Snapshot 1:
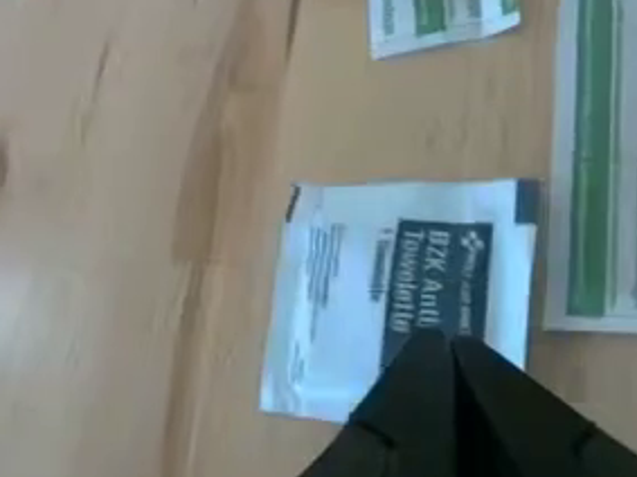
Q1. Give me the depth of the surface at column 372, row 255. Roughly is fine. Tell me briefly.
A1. The surface at column 372, row 255 sits about 151 mm away.

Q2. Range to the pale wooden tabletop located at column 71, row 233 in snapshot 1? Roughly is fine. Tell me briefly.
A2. 187 mm.

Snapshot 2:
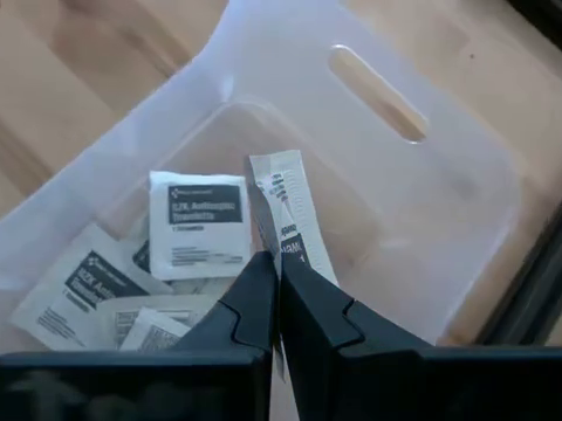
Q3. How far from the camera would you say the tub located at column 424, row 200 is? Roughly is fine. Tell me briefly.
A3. About 238 mm.

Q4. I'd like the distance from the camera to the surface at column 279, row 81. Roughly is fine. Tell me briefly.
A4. Close to 230 mm.

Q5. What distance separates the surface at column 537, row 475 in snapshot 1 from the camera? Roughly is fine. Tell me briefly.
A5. I'd estimate 65 mm.

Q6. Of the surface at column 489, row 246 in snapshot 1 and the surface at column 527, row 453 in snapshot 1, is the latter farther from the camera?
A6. No

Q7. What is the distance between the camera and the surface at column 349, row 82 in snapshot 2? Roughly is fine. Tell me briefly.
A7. 244 mm.

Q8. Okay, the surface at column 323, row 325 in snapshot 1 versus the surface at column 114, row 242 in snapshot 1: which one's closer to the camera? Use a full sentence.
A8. That would be the surface at column 323, row 325 in snapshot 1.

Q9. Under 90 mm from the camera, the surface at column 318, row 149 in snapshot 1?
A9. No

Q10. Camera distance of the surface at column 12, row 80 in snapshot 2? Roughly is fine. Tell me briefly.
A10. Approximately 189 mm.

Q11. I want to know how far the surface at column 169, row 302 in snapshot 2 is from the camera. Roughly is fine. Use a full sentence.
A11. The camera is 175 mm from the surface at column 169, row 302 in snapshot 2.

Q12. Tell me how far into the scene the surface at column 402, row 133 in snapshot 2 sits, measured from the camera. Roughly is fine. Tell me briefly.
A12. Somewhere near 245 mm.

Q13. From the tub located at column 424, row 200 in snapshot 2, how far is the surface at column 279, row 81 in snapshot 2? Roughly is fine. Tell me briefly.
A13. It comes to 113 mm.

